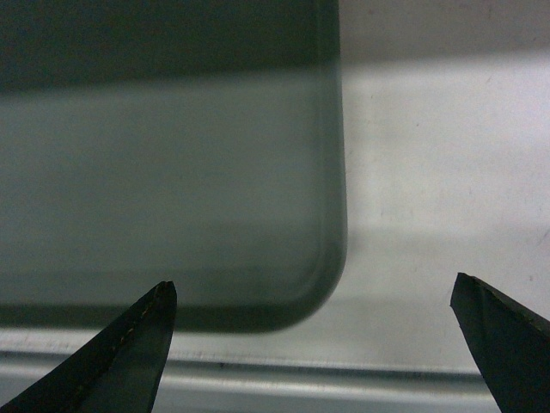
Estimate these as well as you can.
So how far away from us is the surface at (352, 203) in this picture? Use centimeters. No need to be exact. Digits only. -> 15
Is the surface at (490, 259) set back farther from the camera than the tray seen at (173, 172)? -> no
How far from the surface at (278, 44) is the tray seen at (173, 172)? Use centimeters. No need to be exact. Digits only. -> 8
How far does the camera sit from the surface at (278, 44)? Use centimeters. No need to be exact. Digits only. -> 17
